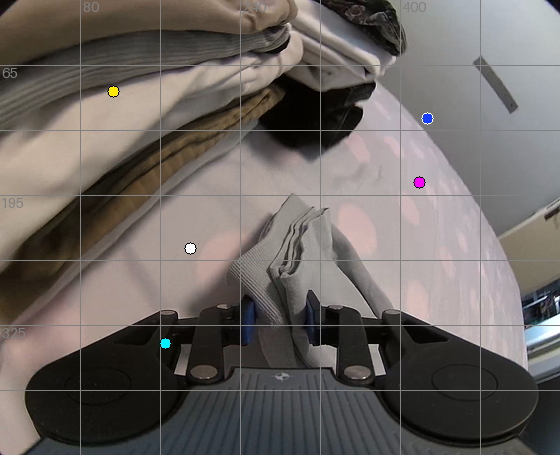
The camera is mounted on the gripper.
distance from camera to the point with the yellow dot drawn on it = 7.8 centimetres
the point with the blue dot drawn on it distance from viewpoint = 138.8 centimetres
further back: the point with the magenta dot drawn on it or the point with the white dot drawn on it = The point with the magenta dot drawn on it
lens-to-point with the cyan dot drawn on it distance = 7.5 centimetres
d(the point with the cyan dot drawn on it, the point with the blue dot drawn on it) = 182.3 centimetres
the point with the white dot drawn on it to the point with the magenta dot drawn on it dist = 54.4 centimetres
